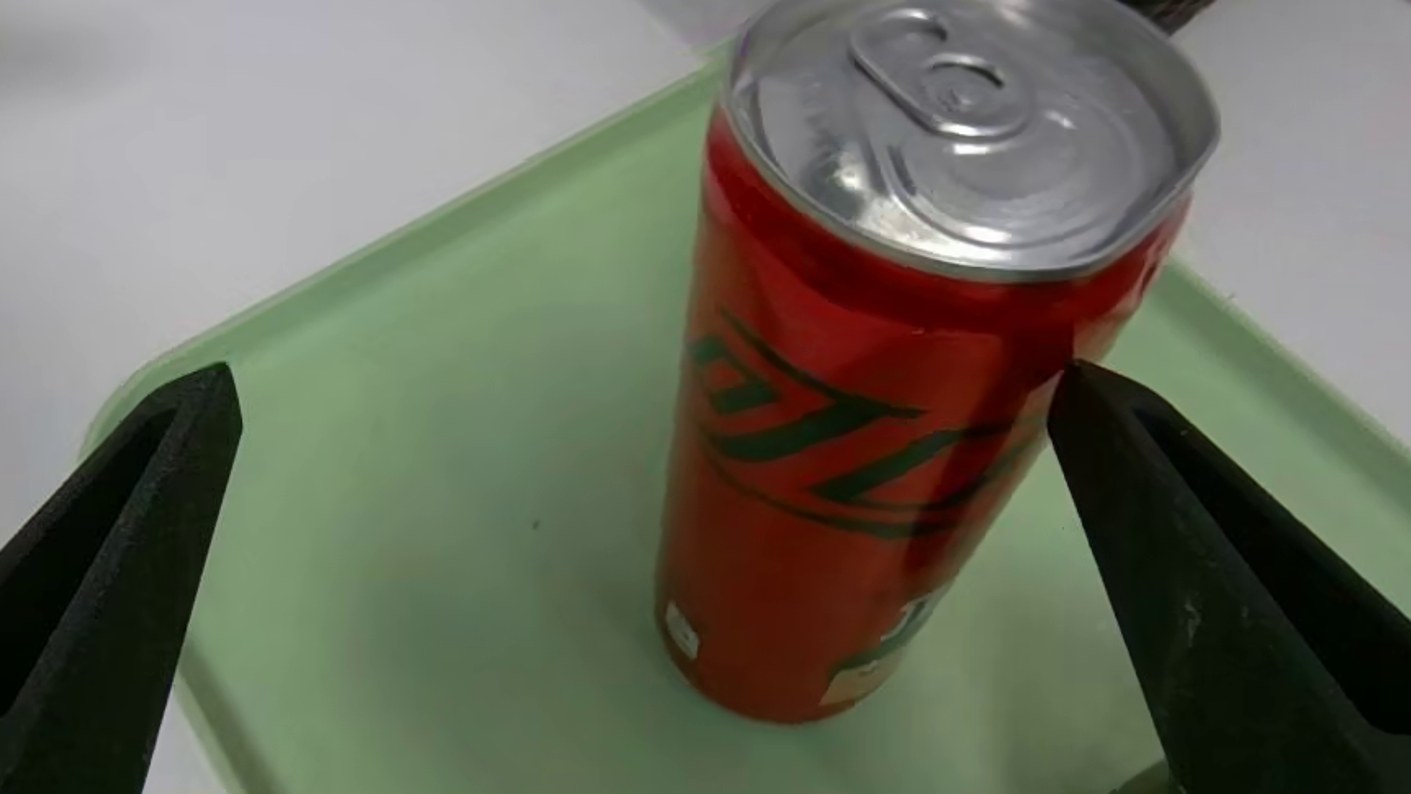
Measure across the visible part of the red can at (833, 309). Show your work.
Real span ≈ 5.2 cm
Edges: (696, 241), (1049, 417)
Span in the image = √((1049 - 696)² + (417 - 241)²) = 394 px
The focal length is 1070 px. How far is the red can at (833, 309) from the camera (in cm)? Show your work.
Distance from the camera = focal length × real span / span in the image = 1070 × 5.2 / 394 = 14.1 cm
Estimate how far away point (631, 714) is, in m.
0.237
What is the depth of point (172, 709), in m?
0.238
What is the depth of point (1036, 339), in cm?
12.2
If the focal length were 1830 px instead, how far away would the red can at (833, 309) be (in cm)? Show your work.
Distance from the camera = focal length × real span / span in the image = 1830 × 5.2 / 394 = 24.2 cm
